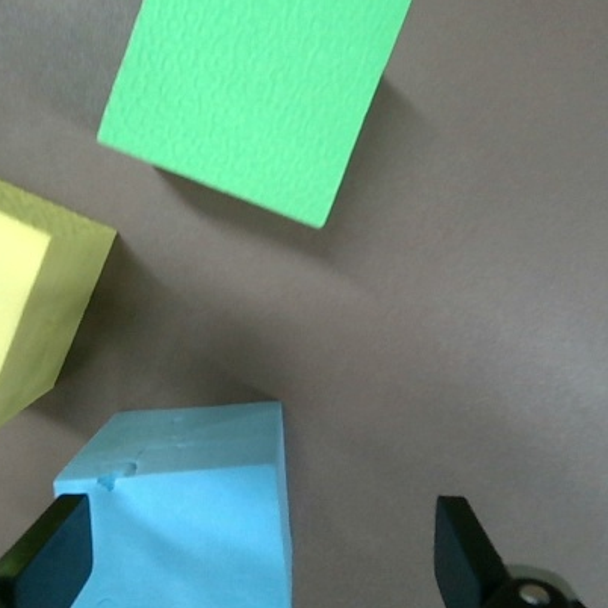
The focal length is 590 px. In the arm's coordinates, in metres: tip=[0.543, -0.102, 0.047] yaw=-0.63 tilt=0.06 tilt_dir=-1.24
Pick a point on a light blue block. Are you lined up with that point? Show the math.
Light blue block: pixel (189, 587)
Going straight down, the gripper lands at: (262, 529)
Gap right in the picture ≈ -0.021 m
Gap up in the picture ≈ -0.013 m
Picture right, in the arm's axes = (cos(yaw), sin(yaw)) = (cos(-0.63), sin(-0.63)) = (0.808, -0.589)
Picture up, in the arm's axes = (-sin(yaw), cos(yaw)) = (0.589, 0.808)
Move = gap right * picture right + gap up * picture up = -0.021 * (0.808, -0.589) + (-0.013) * (0.589, 0.808) = (-0.025, 0.002) m
Target = tip + move = (0.543, -0.102) + (-0.025, 0.002) = (0.518, -0.100) m
Distance to move = sqrt((-0.025)^2 + 0.002^2) = 0.025 m
Lined up (within 0.02 m)? 0.025 >= 0.02, so no
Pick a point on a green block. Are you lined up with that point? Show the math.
Green block: pixel (262, 40)
Going straight down, the gripper lands at: (262, 529)
Gap right in the picture ≈ 0.003 m
Gap up in the picture ≈ 0.128 m
Picture right, in the arm's axes = (cos(yaw), sin(yaw)) = (cos(-0.63), sin(-0.63)) = (0.808, -0.589)
Picture up, in the arm's axes = (-sin(yaw), cos(yaw)) = (0.589, 0.808)
Move = gap right * picture right + gap up * picture up = 0.003 * (0.808, -0.589) + 0.128 * (0.589, 0.808) = (0.078, 0.102) m
Target = tip + move = (0.543, -0.102) + (0.078, 0.102) = (0.621, 0.000) m
Distance to move = sqrt(0.078^2 + 0.102^2) = 0.128 m
Lined up (within 0.02 m)? 0.128 >= 0.02, so no
